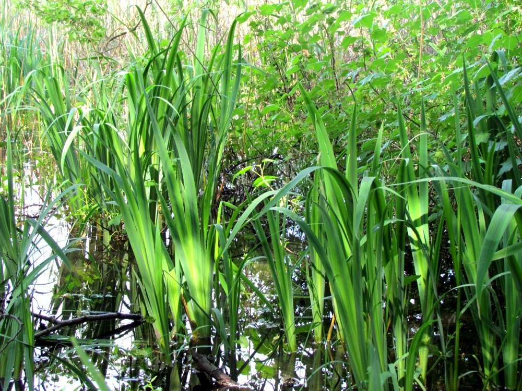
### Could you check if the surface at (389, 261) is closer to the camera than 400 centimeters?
yes

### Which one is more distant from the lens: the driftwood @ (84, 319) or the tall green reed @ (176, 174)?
I think the tall green reed.

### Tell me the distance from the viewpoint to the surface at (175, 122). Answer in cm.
I'd estimate 245.7 centimeters.

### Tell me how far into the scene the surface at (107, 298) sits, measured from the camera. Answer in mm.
About 2574 millimeters.

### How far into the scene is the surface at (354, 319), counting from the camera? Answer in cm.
That's 182.0 centimeters.

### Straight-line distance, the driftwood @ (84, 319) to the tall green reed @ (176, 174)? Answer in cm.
Looks like 61.6 centimeters.

